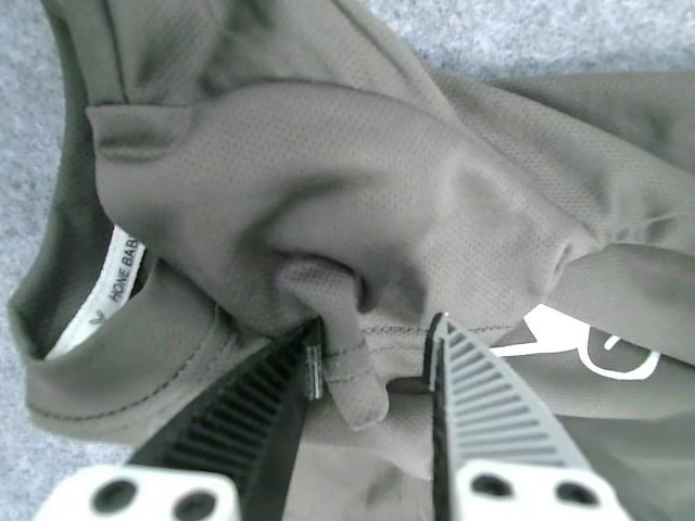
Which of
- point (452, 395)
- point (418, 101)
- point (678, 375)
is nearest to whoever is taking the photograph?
point (452, 395)

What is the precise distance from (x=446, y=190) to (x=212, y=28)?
0.232ft

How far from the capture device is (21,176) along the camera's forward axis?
0.494 feet

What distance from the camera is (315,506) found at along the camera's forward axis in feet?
0.596

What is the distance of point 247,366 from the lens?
0.106m

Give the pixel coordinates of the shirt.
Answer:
(456, 207)

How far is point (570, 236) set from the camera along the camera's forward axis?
0.140 meters

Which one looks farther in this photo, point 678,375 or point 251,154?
point 678,375

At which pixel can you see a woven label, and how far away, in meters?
[110,287], 0.142 meters

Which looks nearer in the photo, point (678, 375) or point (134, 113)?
point (134, 113)

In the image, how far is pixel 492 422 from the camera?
3.49 inches

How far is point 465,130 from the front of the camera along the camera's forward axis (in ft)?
0.437

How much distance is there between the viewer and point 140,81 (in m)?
0.123

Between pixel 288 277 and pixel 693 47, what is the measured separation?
0.127 m

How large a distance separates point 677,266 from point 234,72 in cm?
14.5

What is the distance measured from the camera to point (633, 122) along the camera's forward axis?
0.458ft

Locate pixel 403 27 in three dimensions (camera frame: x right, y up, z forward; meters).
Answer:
(0.017, 0.061, 0.133)

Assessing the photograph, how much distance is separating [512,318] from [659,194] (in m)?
0.054

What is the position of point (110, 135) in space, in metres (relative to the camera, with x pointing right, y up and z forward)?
(-0.057, 0.030, 0.123)
